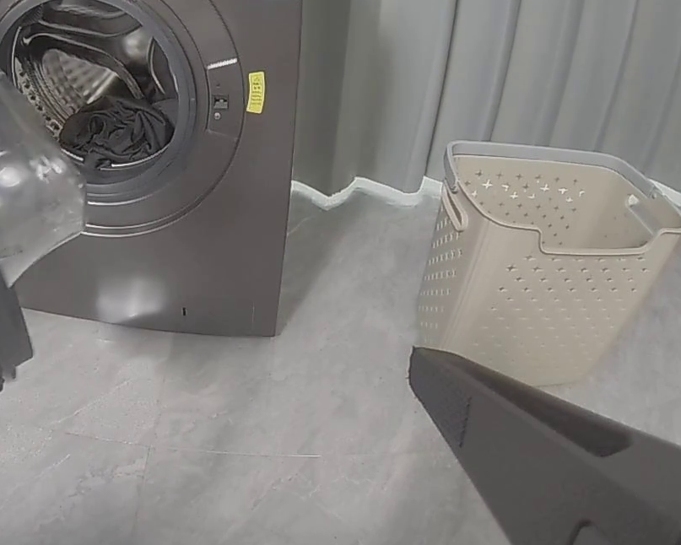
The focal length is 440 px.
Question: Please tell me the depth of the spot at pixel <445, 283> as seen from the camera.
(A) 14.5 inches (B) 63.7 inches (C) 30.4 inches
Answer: (C)

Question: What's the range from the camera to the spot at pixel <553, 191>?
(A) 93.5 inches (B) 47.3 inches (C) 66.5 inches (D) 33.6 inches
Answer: (D)

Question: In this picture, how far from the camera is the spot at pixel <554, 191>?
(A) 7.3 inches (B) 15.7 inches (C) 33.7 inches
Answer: (C)

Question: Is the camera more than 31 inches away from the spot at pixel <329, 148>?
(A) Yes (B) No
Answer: (A)

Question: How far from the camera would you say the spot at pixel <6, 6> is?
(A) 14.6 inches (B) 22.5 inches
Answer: (A)

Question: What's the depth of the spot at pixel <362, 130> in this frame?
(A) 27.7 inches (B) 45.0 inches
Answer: (B)

